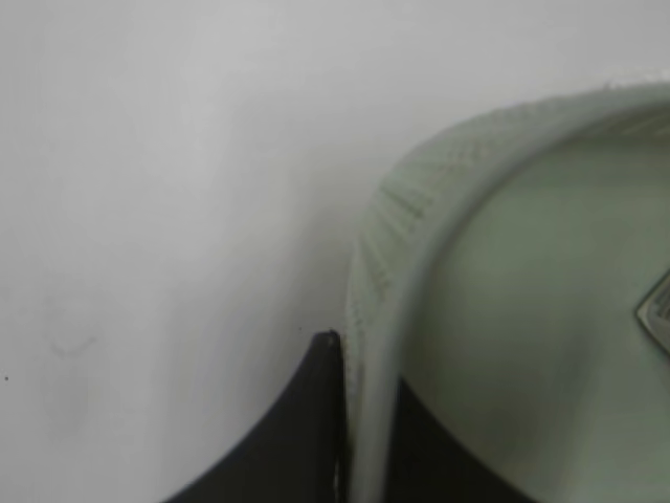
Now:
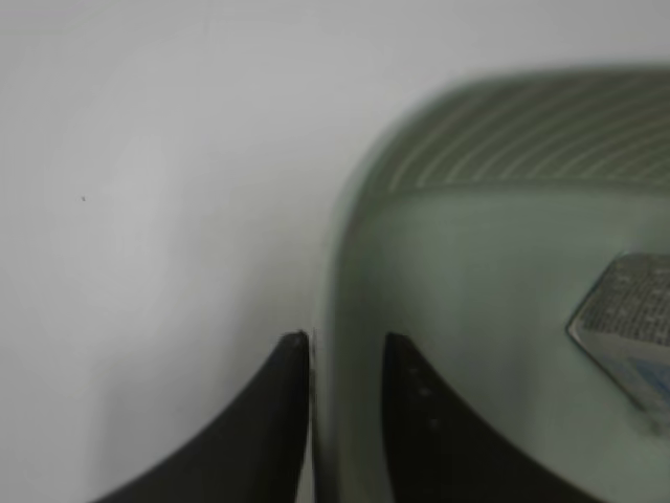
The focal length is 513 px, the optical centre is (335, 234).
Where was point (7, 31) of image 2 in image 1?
out of view
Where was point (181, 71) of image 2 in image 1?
out of view
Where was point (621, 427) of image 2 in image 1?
out of view
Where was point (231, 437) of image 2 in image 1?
on the gripper
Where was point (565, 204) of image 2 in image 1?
out of view
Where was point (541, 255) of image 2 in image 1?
out of view
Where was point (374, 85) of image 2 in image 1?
out of view
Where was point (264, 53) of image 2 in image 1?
out of view
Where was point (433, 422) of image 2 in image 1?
on the gripper
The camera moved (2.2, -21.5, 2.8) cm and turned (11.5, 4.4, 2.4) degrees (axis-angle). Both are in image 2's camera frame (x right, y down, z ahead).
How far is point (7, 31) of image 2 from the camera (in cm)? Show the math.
Match in image 1: out of view, so can't triangulate
Estimated depth ≈ 16.3 cm
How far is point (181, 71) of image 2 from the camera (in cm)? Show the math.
Match in image 1: out of view, so can't triangulate
Estimated depth ≈ 17.3 cm
